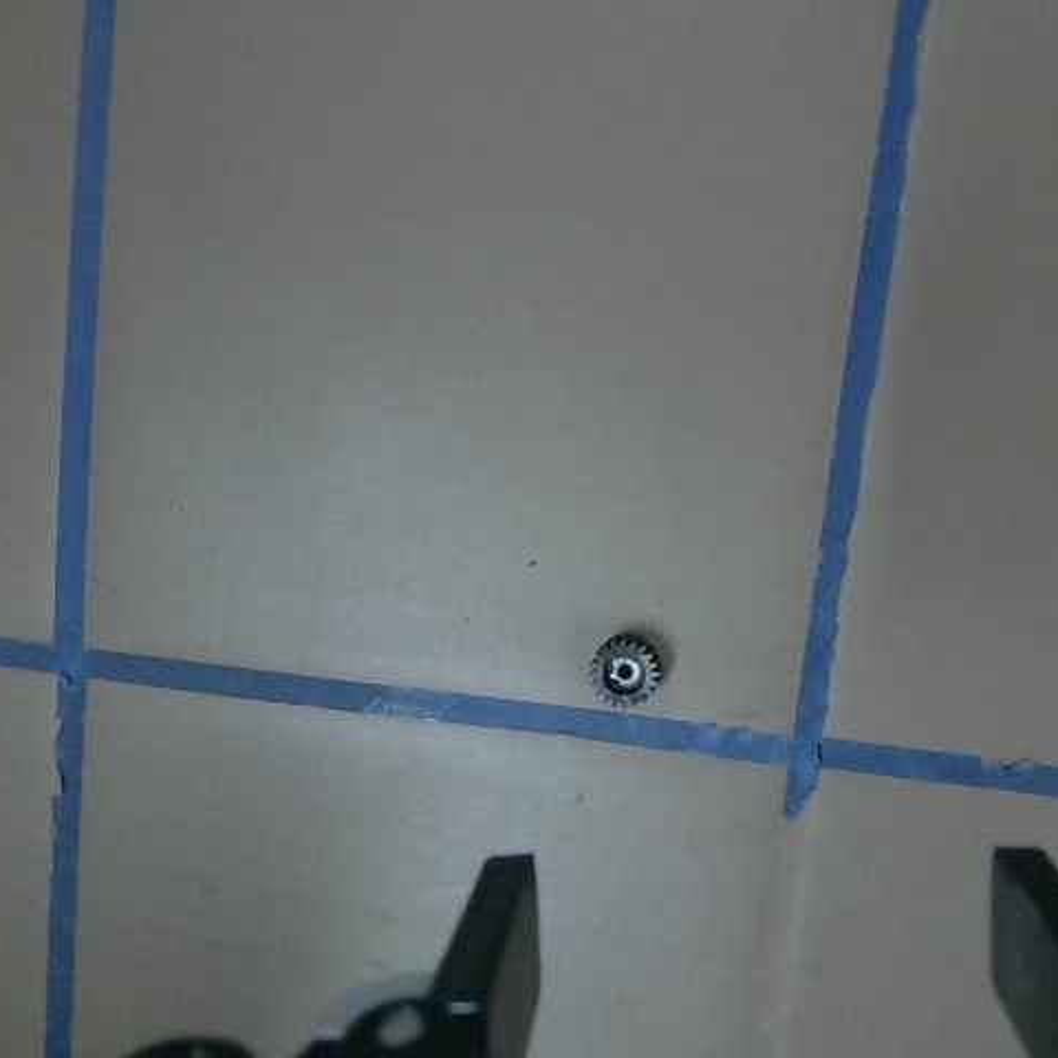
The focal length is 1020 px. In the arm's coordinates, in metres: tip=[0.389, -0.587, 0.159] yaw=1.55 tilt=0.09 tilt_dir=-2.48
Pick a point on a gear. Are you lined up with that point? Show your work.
Gear: pixel (624, 671)
Going straight down, the gripper lands at: (756, 694)
Offset right in the image ≈ -0.041 m
Offset up in the image ≈ 0.009 m
Image right, in the arm's axes = (cos(yaw), sin(yaw)) = (cos(1.55), sin(1.55)) = (0.021, 1.000)
Image up, in the arm's axes = (-sin(yaw), cos(yaw)) = (-1.000, 0.021)
Move = offset right · image right + offset up · image up = -0.041 · (0.021, 1.000) + 0.009 · (-1.000, 0.021) = (-0.010, -0.041) m
New position = tip + move = (0.389, -0.587) + (-0.010, -0.041) = (0.379, -0.628) m
Distance to move = √((-0.010)² + (-0.041)²) = 0.042 m
Lined up (within 0.02 m)? 0.042 ≥ 0.02, so no
